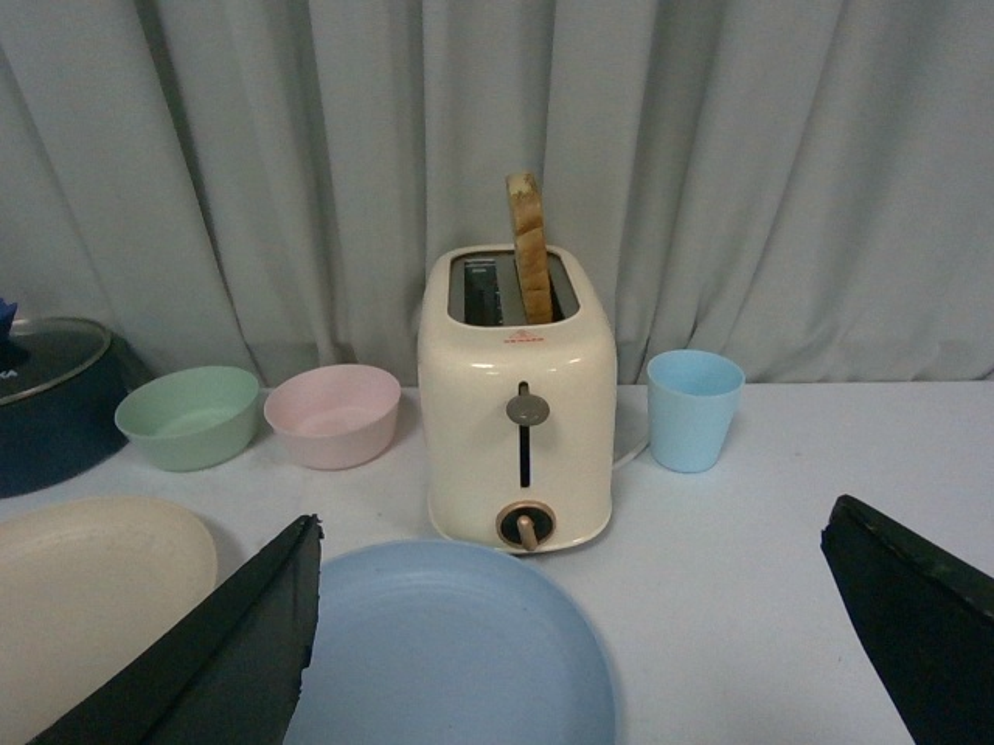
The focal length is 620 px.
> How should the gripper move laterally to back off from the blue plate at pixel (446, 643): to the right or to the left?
right
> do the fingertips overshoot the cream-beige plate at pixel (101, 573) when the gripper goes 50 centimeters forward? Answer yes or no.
yes
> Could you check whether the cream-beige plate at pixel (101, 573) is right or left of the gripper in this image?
left
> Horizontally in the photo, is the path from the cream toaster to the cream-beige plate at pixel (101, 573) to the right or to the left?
left
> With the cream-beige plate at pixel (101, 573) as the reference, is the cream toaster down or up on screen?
up
